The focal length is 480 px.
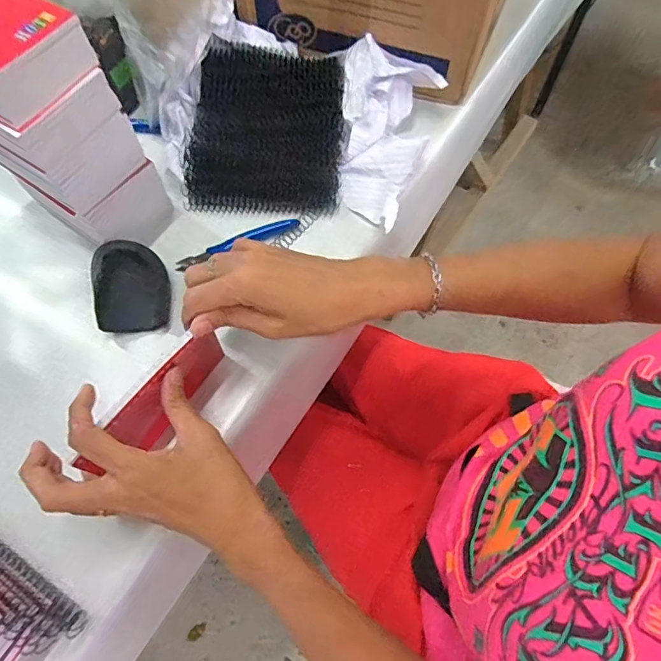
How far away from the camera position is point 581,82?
5.458 feet

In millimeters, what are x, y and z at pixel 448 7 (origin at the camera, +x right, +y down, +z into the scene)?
(114, -311, 463)

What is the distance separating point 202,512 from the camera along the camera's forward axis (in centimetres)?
30.4

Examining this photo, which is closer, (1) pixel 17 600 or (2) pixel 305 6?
(1) pixel 17 600

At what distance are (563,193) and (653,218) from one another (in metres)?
0.253

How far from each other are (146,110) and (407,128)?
28.9cm

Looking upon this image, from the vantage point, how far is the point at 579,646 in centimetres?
21.0

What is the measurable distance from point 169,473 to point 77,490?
5.5cm

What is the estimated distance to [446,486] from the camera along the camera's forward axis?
462mm

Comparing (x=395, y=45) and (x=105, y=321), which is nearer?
(x=105, y=321)

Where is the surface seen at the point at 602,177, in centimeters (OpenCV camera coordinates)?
(82.5, -46.5, 145.7)

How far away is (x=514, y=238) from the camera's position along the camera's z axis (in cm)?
136.8

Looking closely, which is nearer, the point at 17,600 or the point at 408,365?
the point at 17,600

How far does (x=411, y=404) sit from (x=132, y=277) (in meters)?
0.343

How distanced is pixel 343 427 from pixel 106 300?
12.22 inches

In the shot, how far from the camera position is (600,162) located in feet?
4.716

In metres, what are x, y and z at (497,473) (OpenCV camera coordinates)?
(0.137, 0.117, 0.394)

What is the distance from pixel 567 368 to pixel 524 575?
0.595 metres

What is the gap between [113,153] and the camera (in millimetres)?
397

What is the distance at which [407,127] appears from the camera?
20.94 inches

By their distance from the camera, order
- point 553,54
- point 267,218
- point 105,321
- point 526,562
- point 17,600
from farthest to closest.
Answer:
point 553,54 > point 267,218 > point 105,321 > point 17,600 > point 526,562

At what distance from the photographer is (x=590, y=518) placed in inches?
9.82

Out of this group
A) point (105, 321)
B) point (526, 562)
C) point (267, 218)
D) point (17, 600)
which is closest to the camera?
point (526, 562)
